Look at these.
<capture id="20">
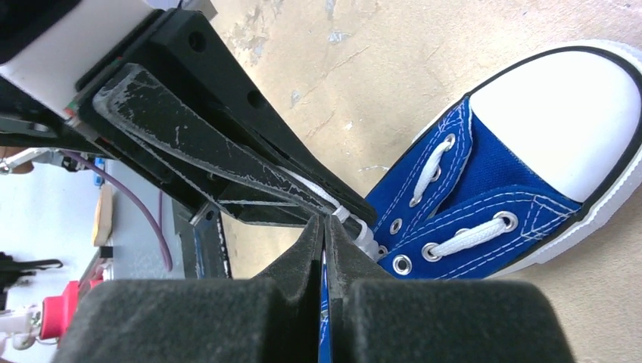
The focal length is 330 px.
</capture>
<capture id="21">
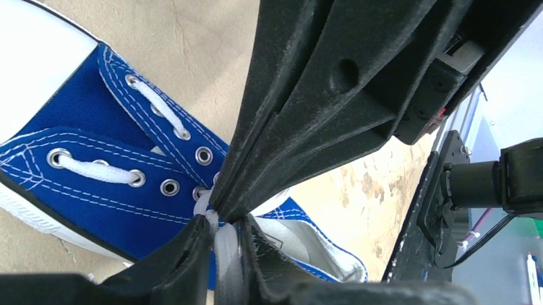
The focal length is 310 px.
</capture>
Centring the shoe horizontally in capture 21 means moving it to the right.
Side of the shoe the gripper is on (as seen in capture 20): left
